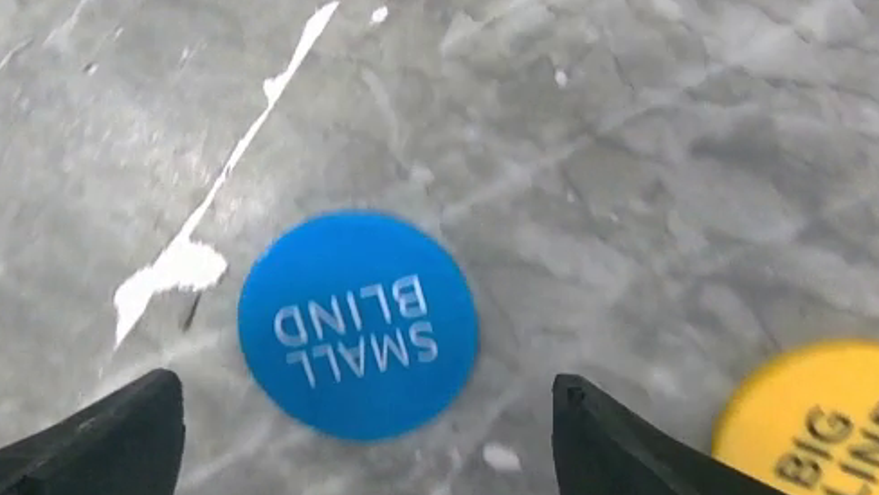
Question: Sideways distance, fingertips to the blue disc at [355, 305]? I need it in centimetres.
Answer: Left by 0.2 centimeters.

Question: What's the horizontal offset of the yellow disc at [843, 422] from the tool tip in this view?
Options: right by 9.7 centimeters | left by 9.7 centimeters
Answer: right by 9.7 centimeters

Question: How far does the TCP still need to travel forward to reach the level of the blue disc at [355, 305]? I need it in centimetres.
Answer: 1.9 centimeters.

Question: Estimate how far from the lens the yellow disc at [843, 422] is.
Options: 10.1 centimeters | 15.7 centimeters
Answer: 15.7 centimeters

